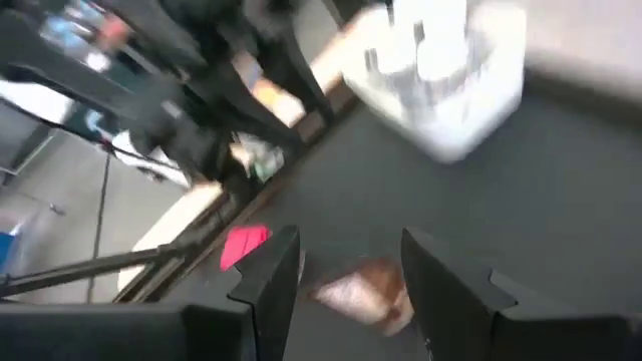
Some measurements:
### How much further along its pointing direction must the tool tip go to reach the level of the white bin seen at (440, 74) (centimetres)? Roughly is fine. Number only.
24

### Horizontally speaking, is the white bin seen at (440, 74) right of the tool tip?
Yep

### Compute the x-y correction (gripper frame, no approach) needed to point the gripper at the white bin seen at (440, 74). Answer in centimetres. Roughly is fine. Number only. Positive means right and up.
11, 4

